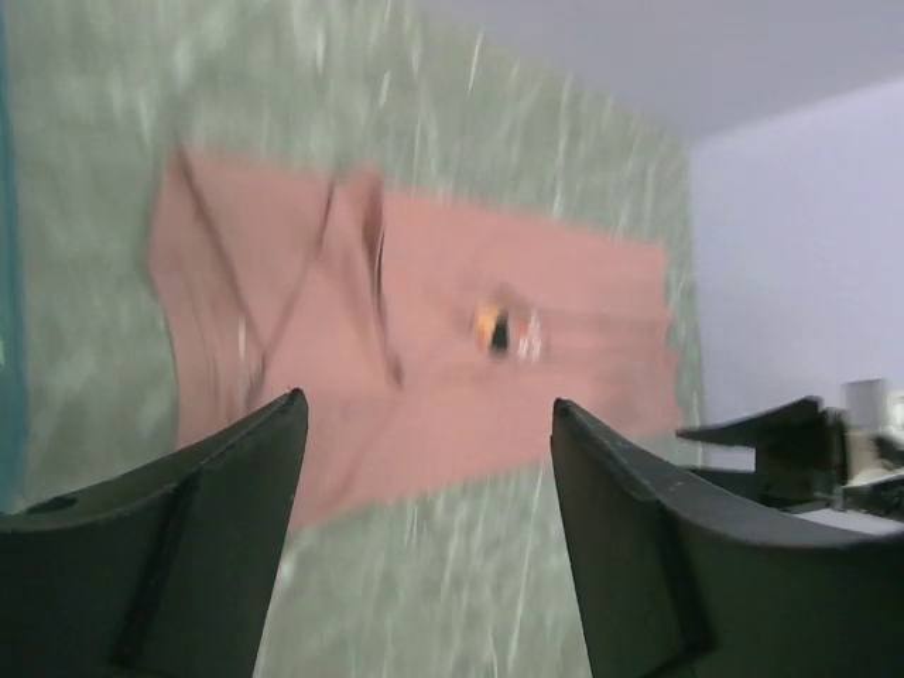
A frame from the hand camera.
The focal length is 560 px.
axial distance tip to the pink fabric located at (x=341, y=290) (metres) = 0.199
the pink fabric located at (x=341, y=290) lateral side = left
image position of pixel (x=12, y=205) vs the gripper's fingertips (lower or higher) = higher
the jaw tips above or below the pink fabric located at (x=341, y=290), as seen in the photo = below
